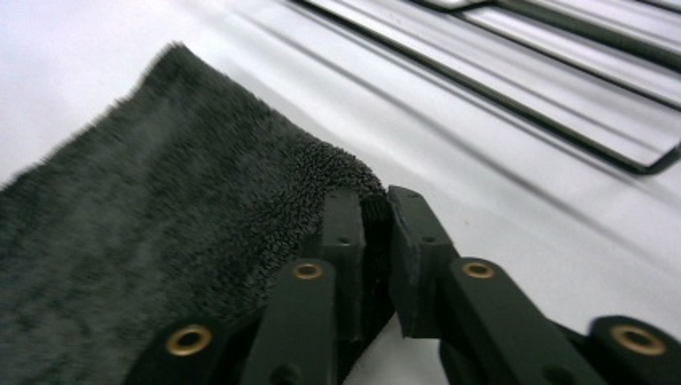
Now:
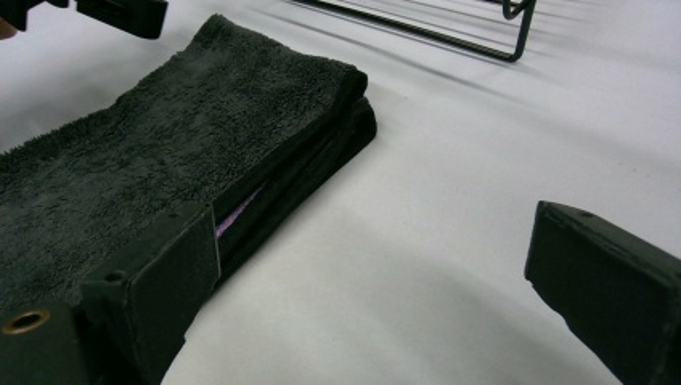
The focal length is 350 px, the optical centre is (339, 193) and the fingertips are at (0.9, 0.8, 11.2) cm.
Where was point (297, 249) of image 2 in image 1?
out of view
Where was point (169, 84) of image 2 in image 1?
[101, 171]
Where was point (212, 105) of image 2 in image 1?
[165, 226]
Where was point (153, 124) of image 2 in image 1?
[78, 245]
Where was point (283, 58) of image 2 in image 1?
[276, 141]
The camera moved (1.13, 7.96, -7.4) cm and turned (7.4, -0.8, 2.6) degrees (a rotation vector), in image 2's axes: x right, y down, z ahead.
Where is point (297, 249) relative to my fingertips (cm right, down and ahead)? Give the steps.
Same point in image 1: out of view, so can't triangulate
Depth ≈ 15.7 cm
Right of the camera = (x − centre x) × depth / focal length = (297 − 339) × 15.7 / 350 = -1.9 cm
Down from the camera = (y − centre y) × depth / focal length = (249 − 193) × 15.7 / 350 = 2.5 cm
From the fingertips = (right, down, depth) − fingertips = (-1.9, 2.5, 15.7) − (0.9, 0.8, 11.2) = (-2.8, 1.7, 4.5) cm
Between the fingers? no
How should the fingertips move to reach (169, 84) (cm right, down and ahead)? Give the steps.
Same point in image 1: (101, 171)
Lens distortion: small
Without the rotation = (101, 171) rotated by (-7.4, 0.8, -2.6) degrees = (108, 227)
Disparity in y = 227 − 84 = 143 px
Pixels from centre = 227 − 193 = 34 px
Depth = (focal length × move down − pixels from centre × move ahead) / disparity = (350 × 7.96 − 34 × (-7.4)) / 143 = (2786 − (-251.6)) / 143 = 3037.6 / 143 = 21.2 cm
Right of the camera = (x − centre x) × depth / focal length = (169 − 339) × 21.2 / 350 = -10.3 cm
Down from the camera = (y − centre y) × depth / focal length = (84 − 193) × 21.2 / 350 = -6.6 cm
From the fingertips = (right, down, depth) − fingertips = (-10.3, -6.6, 21.2) − (0.9, 0.8, 11.2) = (-11.2, -7.4, 10.0) cm
Between the fingers? no
